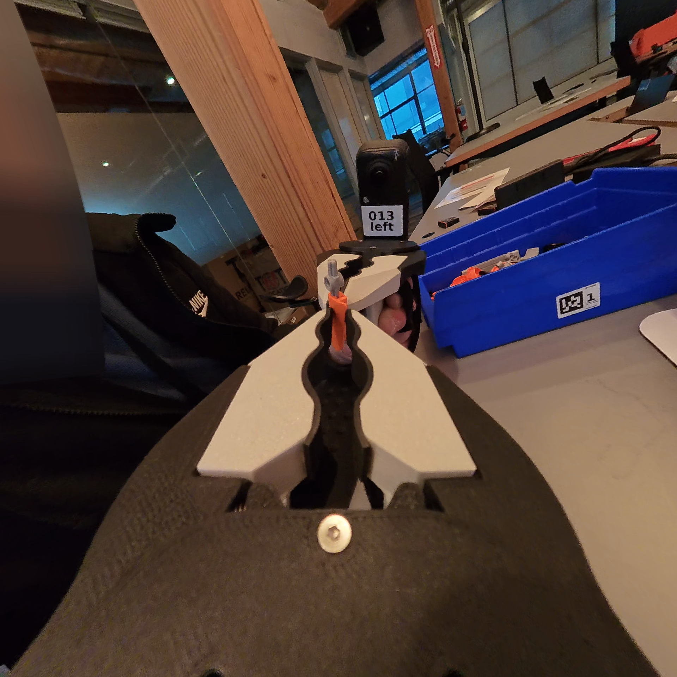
[request] Tell me if the spot at [553, 8] is farther away than the spot at [513, 610].
[reply] yes
[request] Could you check if the spot at [247, 232] is closer to the camera than 200 centimetres?
[reply] no
[request] Would you say the spot at [548, 63] sits under 990 centimetres away from the camera?
[reply] yes
[request] What's the distance from my viewpoint to the spot at [662, 404]? No need to be exact. Don't use digits.
[reply] twenty-two centimetres
[request] Say the depth of the spot at [508, 195]. No need to be exact. Don't use digits.
[reply] sixty-two centimetres
